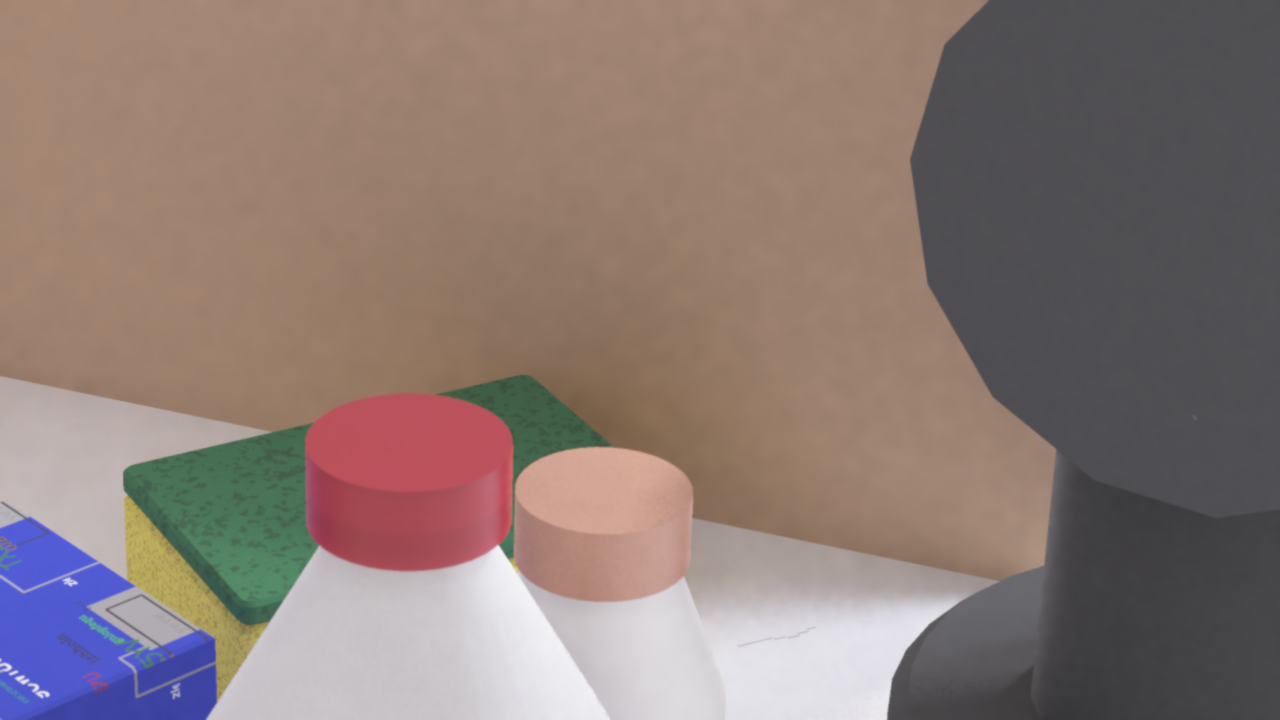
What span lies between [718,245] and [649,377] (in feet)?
0.136

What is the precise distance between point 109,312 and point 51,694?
246mm

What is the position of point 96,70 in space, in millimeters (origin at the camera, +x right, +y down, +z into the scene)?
(-134, -72, 812)

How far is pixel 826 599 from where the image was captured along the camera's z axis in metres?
0.776

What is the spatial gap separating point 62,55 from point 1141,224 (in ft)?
1.106

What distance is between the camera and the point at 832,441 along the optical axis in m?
0.786

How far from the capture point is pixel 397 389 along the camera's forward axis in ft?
2.697

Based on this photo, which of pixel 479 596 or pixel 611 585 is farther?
pixel 611 585

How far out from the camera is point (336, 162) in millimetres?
800

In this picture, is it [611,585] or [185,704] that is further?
[185,704]

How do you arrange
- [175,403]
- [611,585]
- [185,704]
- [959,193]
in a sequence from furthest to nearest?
[175,403]
[185,704]
[959,193]
[611,585]

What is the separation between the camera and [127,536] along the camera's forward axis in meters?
0.753

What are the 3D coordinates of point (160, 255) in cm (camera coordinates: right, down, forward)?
(-12.1, -2.6, 82.9)

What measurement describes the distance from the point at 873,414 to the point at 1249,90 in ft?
0.781

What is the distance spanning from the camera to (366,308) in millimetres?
815

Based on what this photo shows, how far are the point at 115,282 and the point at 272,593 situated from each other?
0.163 m

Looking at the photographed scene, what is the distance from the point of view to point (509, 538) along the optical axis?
72.6cm

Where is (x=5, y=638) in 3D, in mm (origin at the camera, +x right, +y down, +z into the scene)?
(-121, 53, 626)

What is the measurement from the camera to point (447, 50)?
0.776 m

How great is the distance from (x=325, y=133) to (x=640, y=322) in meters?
0.090

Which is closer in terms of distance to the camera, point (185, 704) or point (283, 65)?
point (185, 704)

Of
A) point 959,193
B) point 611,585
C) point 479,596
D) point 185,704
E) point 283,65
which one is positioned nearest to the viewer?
point 479,596

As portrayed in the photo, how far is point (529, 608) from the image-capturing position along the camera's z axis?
48.7 cm
